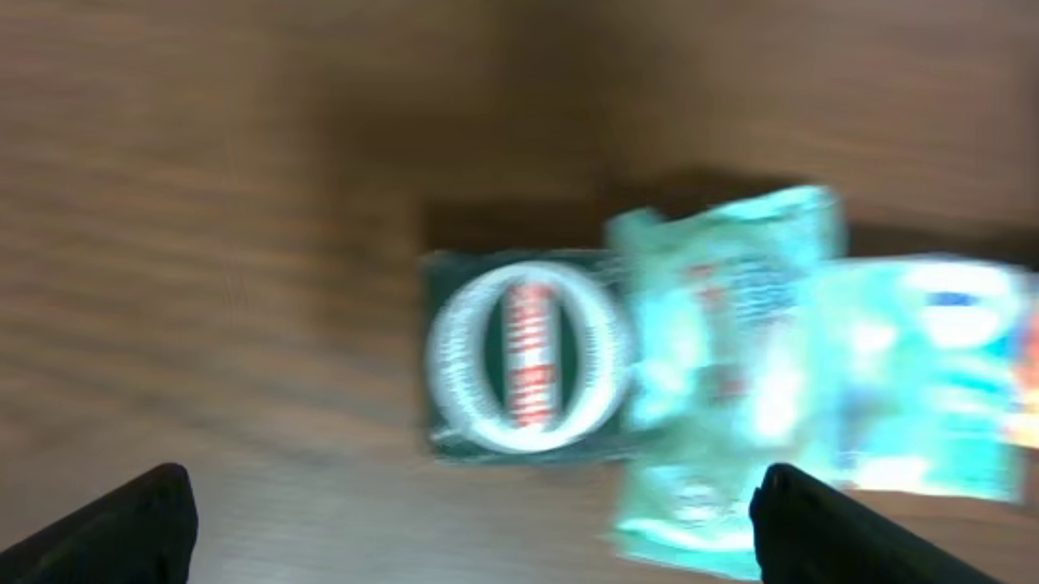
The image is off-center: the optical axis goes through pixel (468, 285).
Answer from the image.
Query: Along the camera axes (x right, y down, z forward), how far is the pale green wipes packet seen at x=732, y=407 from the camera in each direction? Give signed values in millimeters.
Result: (76, 35, 177)
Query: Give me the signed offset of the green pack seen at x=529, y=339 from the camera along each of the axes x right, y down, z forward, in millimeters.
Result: (18, 16, 182)
